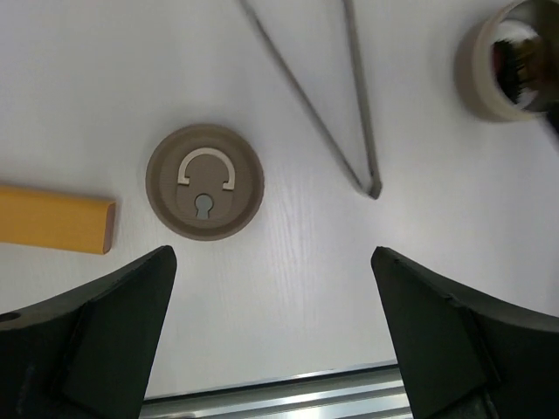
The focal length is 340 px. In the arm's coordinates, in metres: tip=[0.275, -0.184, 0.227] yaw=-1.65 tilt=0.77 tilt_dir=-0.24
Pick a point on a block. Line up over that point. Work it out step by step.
Block: pixel (57, 218)
Where the gripper would land: (248, 210)
Error right in the image: about -0.176 m
Error up in the image: about -0.006 m
Image right, in the arm's axes = (cos(yaw), sin(yaw)) = (cos(-1.65), sin(-1.65)) = (-0.079, -0.997)
Image up, in the arm's axes = (-sin(yaw), cos(yaw)) = (0.997, -0.079)
Move = error right * image right + error up * image up = -0.176 * (-0.079, -0.997) + (-0.006) * (0.997, -0.079) = (0.008, 0.176) m
Target = tip + move = (0.275, -0.184) + (0.008, 0.176) = (0.283, -0.008) m
Length of the move = sqrt(0.008^2 + 0.176^2) = 0.176 m
Lined up to begin with (within 0.02 m)? 0.176 >= 0.02, so no
